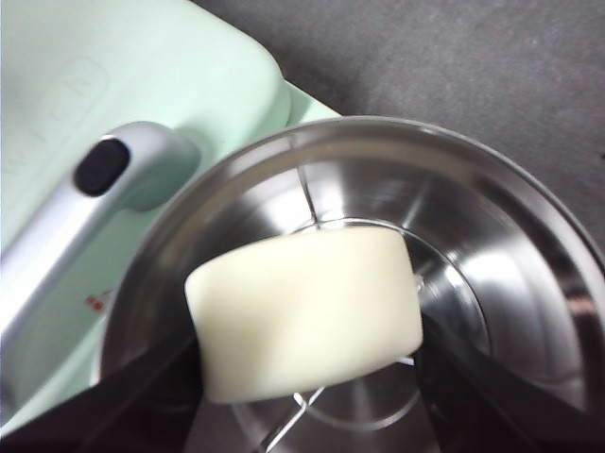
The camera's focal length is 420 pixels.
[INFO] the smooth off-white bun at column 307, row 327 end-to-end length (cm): 6
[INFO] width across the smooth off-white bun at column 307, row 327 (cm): 4
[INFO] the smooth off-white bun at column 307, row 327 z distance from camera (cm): 11
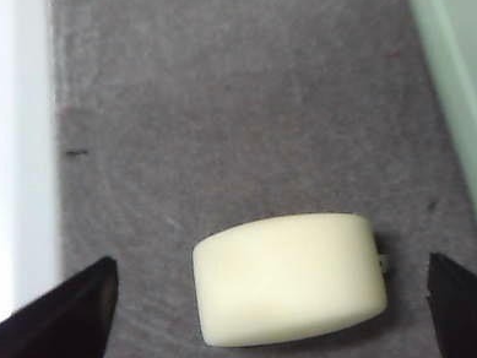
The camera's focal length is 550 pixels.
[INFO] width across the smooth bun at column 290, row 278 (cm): 4
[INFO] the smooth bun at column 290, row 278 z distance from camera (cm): 16
